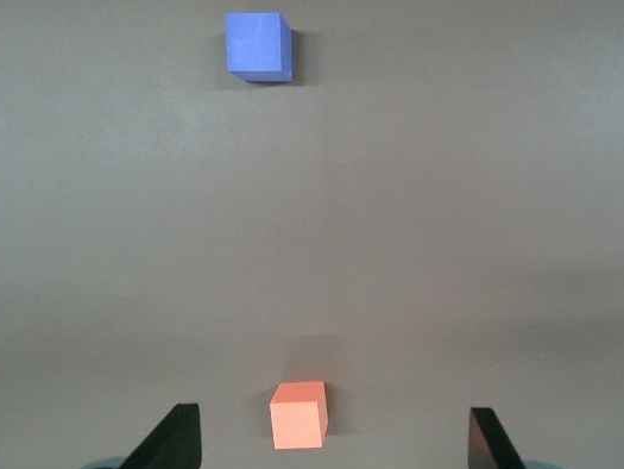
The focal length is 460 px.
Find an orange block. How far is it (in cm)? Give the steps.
Location: (301, 416)
Edges: (297, 383), (301, 449)
Apparent span = sqrt((301 - 297)^2 + (449 - 383)^2) = 66 px
True span: about 8.2 cm
Depth = focal length * true span / apparent span = 460 * 8.2 / 66 = 57.2 cm
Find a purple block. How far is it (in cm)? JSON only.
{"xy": [258, 47], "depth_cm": 50.2}
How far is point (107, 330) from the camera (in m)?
0.620
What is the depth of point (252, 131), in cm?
57.3
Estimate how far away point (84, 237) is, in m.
0.600
